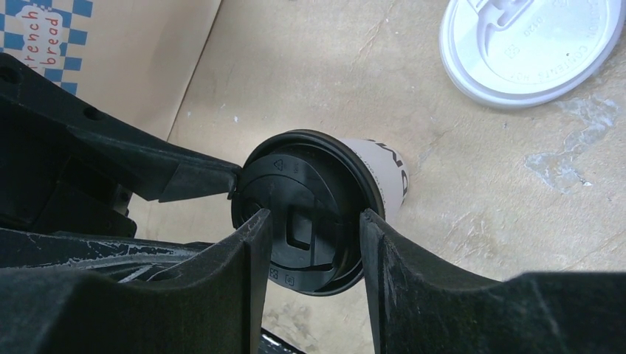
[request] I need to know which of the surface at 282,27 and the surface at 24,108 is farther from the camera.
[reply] the surface at 282,27
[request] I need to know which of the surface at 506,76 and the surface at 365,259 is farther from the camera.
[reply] the surface at 506,76
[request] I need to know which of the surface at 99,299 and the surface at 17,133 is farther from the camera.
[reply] the surface at 17,133
